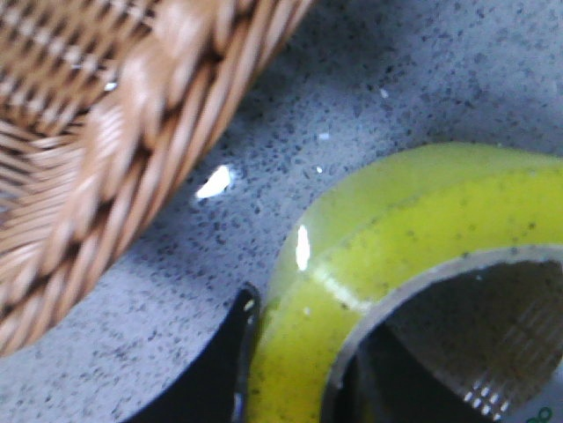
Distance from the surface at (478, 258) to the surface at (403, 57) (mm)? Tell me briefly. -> Around 96 millimeters, point to point.
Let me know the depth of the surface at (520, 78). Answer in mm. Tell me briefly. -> Estimated at 147 millimeters.
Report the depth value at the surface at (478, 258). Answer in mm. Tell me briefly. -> Its depth is about 71 millimeters.
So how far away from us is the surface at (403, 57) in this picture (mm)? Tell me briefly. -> It's about 147 millimeters away.
